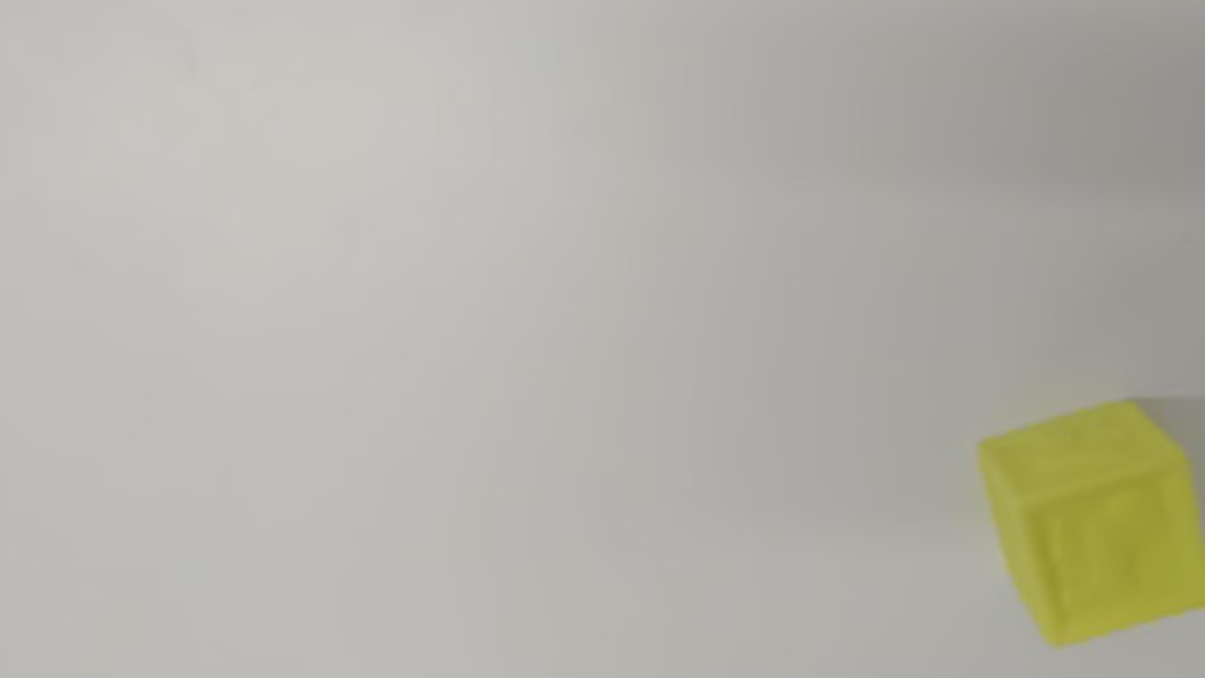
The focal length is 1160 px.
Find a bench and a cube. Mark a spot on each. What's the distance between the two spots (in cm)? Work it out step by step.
Bench: pixel (504, 316), depth ≈ 39.2 cm
Cube: pixel (1098, 522), depth ≈ 36.8 cm
Gap across the image ≈ 20.4 cm
Depth gap = 39.2 − 36.8 = 2.4 cm
Straight-line distance = √(gap across the image² + depth gap²) = √(20.4² + 2.4²) = 20.5 cm
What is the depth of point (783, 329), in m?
0.394
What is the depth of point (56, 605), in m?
0.426
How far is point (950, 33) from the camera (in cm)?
36.3
